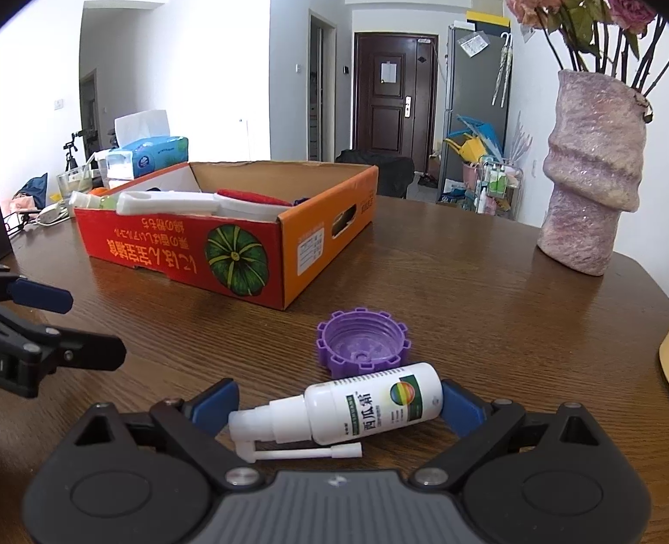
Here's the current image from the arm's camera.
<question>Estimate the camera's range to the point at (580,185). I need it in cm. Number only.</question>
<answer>26.6</answer>
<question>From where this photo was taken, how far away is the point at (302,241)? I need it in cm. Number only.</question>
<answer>23.0</answer>
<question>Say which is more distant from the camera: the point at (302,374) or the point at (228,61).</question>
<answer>point at (228,61)</answer>
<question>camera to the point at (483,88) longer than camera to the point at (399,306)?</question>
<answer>Yes</answer>
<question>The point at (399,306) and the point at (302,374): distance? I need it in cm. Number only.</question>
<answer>9.8</answer>
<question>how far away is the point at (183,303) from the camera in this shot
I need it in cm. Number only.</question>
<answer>24.4</answer>
